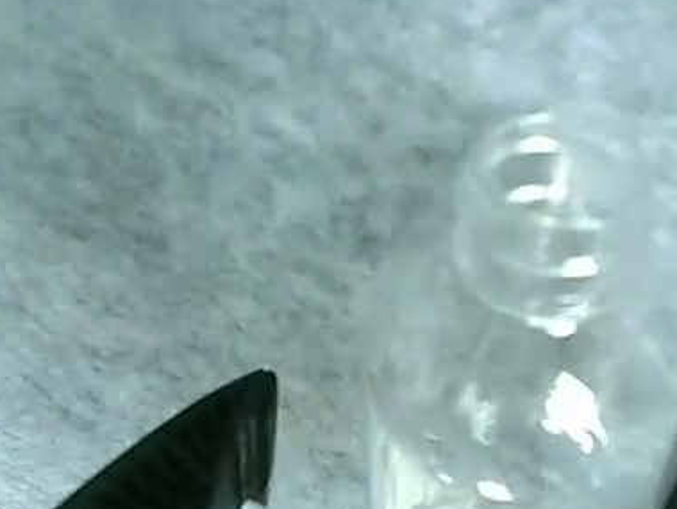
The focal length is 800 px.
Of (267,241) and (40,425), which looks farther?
(40,425)

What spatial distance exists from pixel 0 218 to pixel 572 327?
0.304 ft

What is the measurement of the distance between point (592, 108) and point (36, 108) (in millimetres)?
76

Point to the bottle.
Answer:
(534, 409)

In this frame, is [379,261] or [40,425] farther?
[40,425]

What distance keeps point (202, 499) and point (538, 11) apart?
0.226 ft

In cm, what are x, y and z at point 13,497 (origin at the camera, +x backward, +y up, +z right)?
(-21.8, -6.5, -8.7)

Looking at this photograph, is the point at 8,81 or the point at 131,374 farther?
the point at 131,374

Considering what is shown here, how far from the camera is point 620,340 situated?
11.3cm

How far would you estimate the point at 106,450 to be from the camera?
0.608 feet

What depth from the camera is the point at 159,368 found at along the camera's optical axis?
15.6 cm

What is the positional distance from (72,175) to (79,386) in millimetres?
61

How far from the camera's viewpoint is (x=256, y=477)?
0.111 m

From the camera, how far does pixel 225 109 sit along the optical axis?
0.353ft

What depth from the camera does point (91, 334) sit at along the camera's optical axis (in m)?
0.153

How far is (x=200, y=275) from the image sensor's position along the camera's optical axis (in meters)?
0.133

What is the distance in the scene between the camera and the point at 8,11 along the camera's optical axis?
104 millimetres

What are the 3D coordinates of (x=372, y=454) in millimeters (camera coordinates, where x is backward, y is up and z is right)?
(-153, -38, 6)
